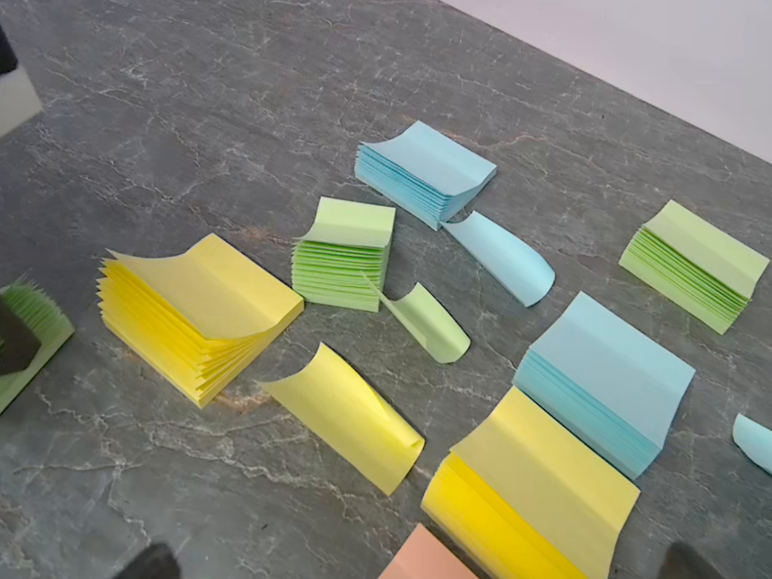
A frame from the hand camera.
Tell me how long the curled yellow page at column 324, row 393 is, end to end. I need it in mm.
76 mm
